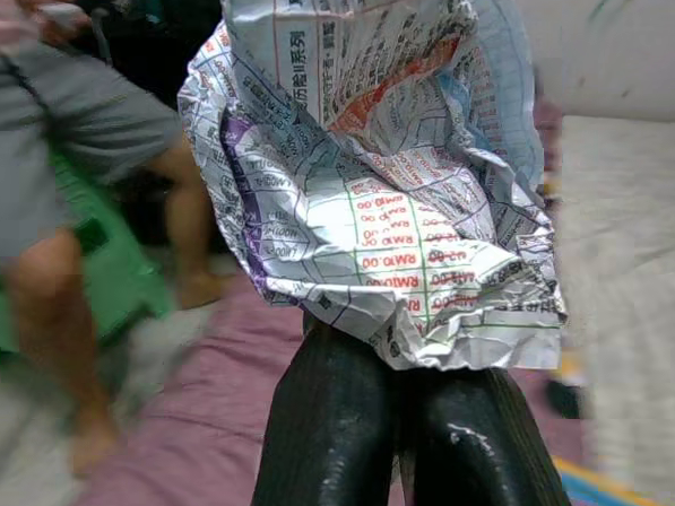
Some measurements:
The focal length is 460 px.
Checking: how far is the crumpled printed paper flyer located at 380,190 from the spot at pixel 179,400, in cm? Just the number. 49.0
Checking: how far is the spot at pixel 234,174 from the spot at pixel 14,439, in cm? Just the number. 118.5
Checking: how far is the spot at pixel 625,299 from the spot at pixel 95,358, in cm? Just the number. 90.1
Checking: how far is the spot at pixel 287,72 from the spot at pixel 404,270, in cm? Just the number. 3.7
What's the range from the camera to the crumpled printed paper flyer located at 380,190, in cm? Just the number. 8.2
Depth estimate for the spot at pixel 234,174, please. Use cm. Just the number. 7.9
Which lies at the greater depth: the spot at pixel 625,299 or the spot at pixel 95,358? spot at pixel 95,358
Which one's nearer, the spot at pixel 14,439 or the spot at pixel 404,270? spot at pixel 404,270
